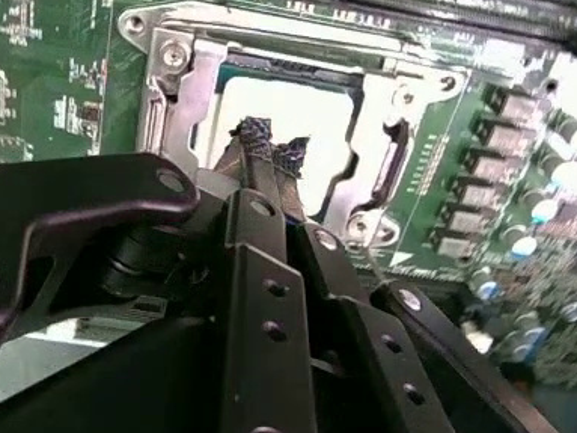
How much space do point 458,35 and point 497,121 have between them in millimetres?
30

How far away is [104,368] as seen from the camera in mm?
71

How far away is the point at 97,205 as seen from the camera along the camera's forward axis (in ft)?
0.305

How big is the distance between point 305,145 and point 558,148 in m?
0.083

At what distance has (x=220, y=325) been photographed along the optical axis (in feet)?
0.272

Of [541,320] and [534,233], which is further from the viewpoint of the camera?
[541,320]

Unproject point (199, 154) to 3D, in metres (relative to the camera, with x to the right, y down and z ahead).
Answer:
(-0.028, -0.019, 0.182)

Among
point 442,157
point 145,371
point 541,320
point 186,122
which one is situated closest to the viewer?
point 145,371

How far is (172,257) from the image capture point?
0.356 ft

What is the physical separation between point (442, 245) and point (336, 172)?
0.048 meters

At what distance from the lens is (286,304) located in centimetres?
9.1

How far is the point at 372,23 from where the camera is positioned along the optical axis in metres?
0.172

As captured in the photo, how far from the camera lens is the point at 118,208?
0.096m

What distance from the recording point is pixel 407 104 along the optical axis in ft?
0.597

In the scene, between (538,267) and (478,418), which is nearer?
(478,418)

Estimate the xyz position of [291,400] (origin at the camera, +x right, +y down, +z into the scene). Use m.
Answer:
(0.000, 0.022, 0.072)

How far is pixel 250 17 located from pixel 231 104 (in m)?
0.025

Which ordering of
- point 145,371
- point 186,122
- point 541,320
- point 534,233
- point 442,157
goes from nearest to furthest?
point 145,371 → point 186,122 → point 442,157 → point 534,233 → point 541,320

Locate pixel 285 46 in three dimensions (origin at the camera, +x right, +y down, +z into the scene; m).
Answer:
(-0.001, -0.049, 0.171)

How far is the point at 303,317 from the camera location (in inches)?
3.56

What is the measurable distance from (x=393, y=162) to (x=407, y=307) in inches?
3.17

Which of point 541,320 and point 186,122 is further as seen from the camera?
point 541,320

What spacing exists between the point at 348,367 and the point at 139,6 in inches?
4.67
